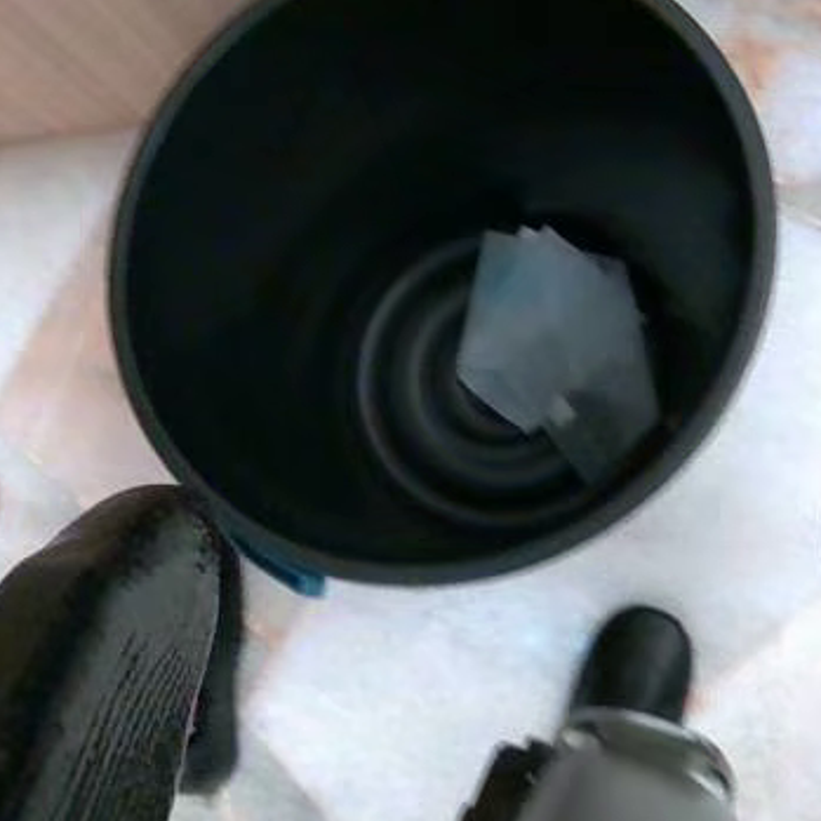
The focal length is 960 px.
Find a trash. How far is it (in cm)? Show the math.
Pixel: (546, 344)
Opposite edges: (503, 418), (619, 261)
Size in pixels = √((619 - 503)² + (418 - 261)²) = 195 px
Actual size ≈ 12.8 cm
Distance = focal length × actual size / size in pixels = 960 × 12.8 / 195 = 63.0 cm
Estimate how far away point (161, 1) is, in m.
0.515
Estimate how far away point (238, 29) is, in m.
0.415
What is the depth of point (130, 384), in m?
0.433
